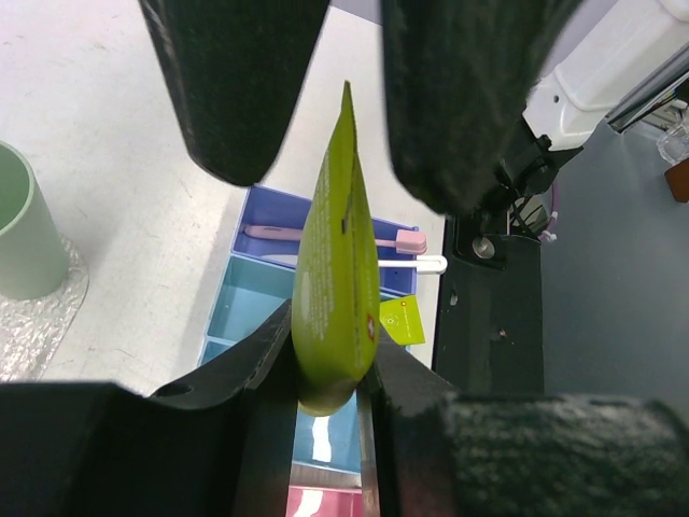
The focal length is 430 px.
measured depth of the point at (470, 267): 51 centimetres.
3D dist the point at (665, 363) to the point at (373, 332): 62 centimetres.
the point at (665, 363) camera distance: 54 centimetres.
